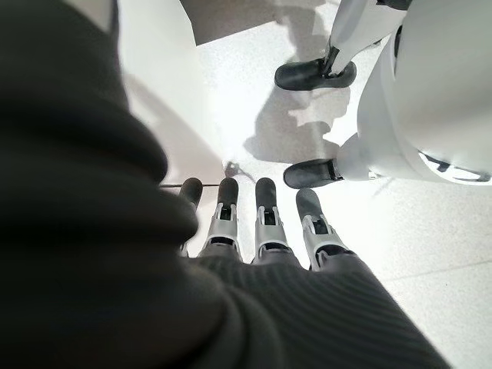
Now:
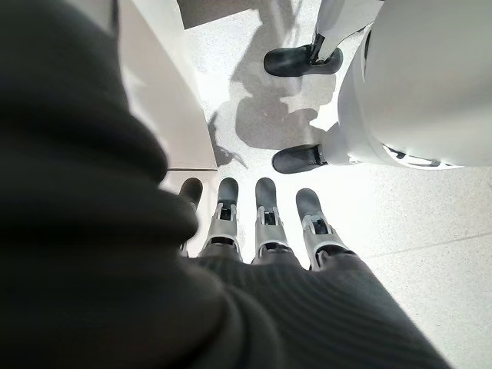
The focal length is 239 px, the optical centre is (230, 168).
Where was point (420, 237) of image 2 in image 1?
[443, 258]
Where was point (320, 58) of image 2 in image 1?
[333, 72]
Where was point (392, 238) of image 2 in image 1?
[414, 260]
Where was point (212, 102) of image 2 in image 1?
[221, 116]
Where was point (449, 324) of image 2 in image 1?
[477, 354]
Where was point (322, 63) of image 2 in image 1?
[335, 76]
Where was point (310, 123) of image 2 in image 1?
[324, 137]
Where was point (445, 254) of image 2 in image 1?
[471, 277]
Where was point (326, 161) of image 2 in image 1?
[341, 176]
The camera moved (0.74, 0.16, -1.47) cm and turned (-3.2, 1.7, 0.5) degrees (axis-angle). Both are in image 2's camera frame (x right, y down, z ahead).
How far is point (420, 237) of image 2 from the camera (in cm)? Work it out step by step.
Same point in image 1: (443, 258)
Lens distortion: too large to triangulate
Depth by eye ≈ 55.9 cm
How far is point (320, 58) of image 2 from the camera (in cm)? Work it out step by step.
Same point in image 1: (333, 72)
Lens distortion: small
With the camera's turn undone = (333, 72) rotated by (3.2, -1.7, -0.5) degrees = (326, 57)
Parallax in x = 326 − 320 = 6 px, too small to triangulate
Depth by eye ≈ 55.1 cm
